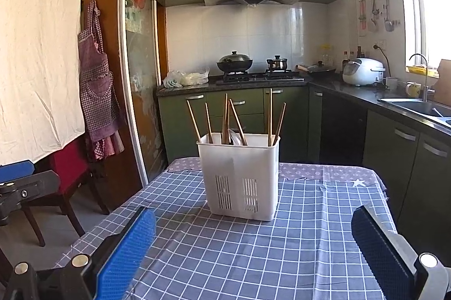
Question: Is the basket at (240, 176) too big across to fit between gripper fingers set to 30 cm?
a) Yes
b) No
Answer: b

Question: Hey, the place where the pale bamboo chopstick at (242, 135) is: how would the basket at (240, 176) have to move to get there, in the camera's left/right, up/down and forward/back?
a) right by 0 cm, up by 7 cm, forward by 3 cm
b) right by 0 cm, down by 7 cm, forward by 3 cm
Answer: a

